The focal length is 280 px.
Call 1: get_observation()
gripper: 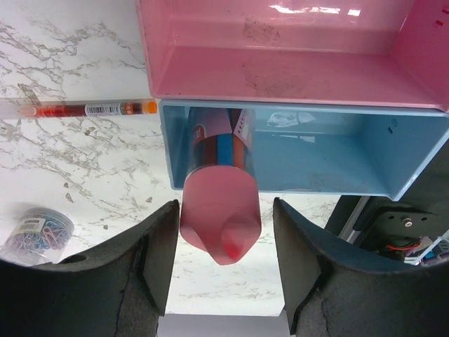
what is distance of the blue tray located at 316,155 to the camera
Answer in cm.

Approximately 23.1 cm.

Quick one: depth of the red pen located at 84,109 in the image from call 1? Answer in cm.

Approximately 22.6 cm.

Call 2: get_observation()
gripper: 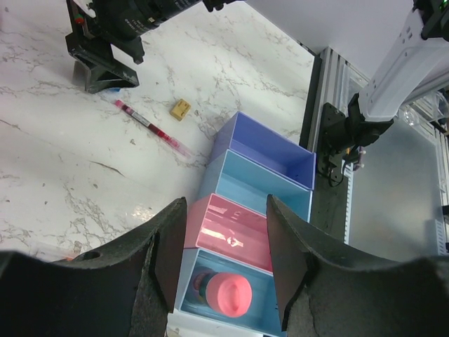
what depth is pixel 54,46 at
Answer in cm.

Approximately 39.9 cm.

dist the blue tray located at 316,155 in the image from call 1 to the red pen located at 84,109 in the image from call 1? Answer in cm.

Approximately 19.6 cm.

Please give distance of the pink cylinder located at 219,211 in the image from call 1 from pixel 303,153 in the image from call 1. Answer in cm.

Approximately 12.9 cm.

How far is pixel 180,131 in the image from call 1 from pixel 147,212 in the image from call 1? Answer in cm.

Approximately 17.5 cm.

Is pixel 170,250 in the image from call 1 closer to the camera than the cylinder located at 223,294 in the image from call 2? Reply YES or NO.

YES.

